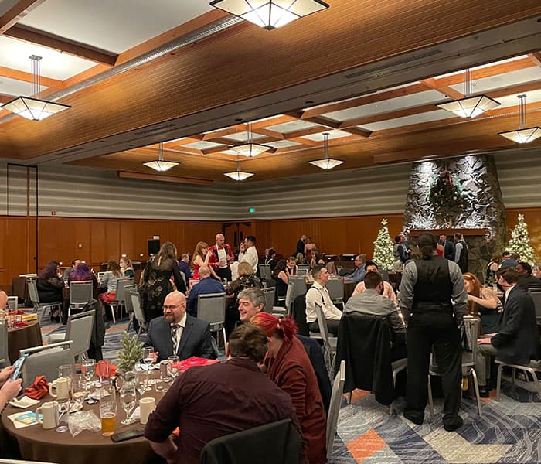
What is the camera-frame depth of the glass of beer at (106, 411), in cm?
254.7
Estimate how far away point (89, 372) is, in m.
3.230
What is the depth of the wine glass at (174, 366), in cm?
338.7
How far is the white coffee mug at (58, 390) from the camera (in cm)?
293.6
